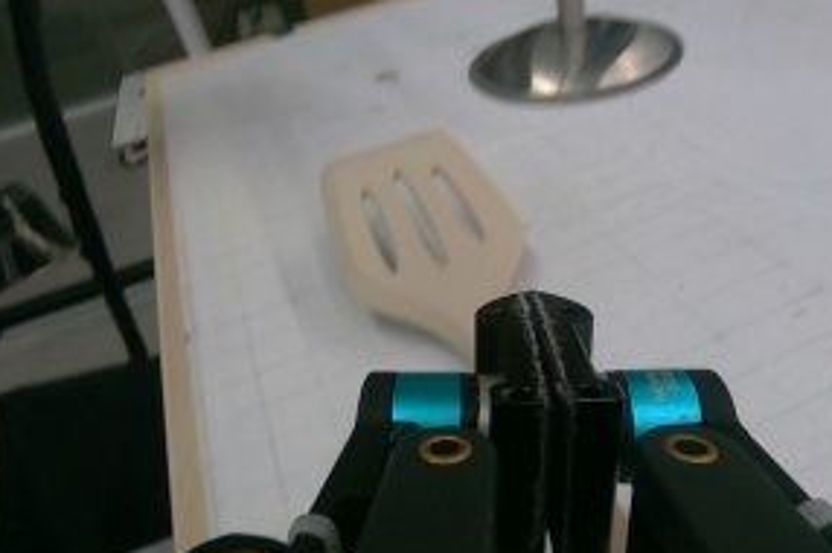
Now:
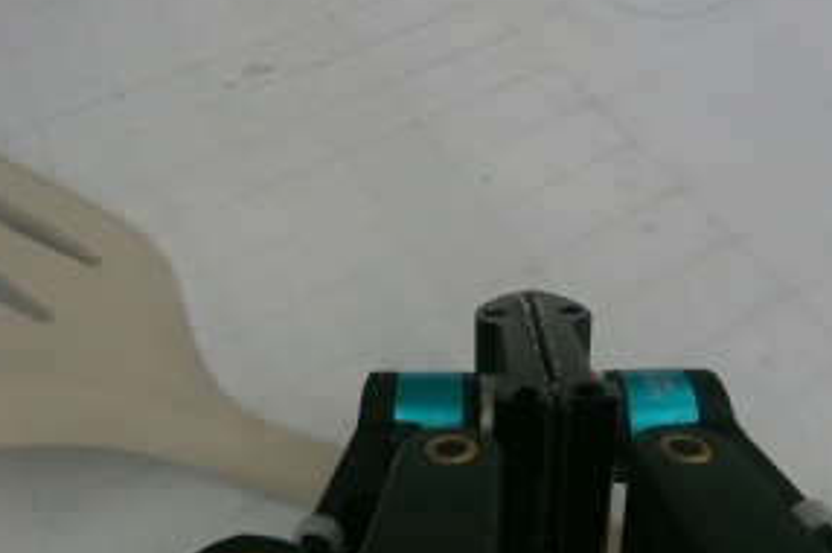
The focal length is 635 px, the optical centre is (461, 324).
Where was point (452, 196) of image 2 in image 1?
[659, 297]
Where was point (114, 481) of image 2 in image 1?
hidden
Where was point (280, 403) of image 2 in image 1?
hidden
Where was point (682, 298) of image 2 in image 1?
[826, 354]
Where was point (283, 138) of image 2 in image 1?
[543, 266]
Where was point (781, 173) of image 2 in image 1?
out of view
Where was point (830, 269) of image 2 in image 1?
out of view
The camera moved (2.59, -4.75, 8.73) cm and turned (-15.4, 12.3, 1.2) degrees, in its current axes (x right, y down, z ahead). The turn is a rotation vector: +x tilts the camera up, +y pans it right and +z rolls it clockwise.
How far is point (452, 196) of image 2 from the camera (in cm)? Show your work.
Same point in image 1: (659, 297)
Lens distortion: small
Corrected for the turn = (659, 297) rotated by (15.4, -12.3, -1.2) degrees = (520, 121)
Disparity in y = 121 − 196 = -75 px
Pixels from centre = 121 − 324 = -203 px
Depth = (focal length × move down − pixels from centre × move ahead) ÷ disparity = (635 × (-4.75) − (-203) × 8.73) ÷ (-75) = (-3016.25 − (-1772.19)) ÷ (-75) = -1244.06 ÷ (-75) = 16.6 cm
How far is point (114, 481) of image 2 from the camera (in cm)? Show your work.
Same point in image 1: hidden, so can't triangulate
Depth ≈ 12.7 cm
